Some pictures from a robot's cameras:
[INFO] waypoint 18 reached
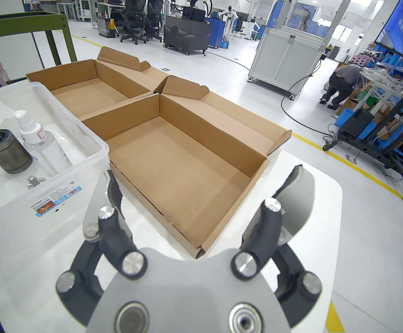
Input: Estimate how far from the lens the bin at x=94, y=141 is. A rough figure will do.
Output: Approximately 24 cm
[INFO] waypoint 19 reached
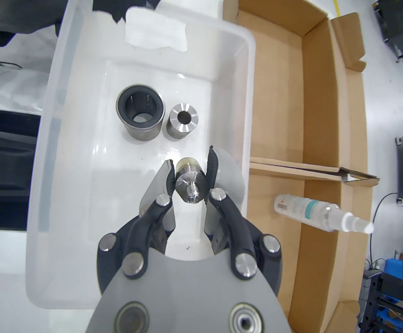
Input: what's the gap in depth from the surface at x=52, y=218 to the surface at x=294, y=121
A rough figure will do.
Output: Approximately 12 cm
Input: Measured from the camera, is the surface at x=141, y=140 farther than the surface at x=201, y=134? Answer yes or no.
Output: No
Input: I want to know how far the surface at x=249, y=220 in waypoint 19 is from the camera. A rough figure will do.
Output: Approximately 27 cm
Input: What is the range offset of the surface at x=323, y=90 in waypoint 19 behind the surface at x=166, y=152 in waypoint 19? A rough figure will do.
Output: Approximately 4 cm
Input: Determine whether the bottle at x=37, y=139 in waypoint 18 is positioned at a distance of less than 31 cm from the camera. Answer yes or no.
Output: Yes
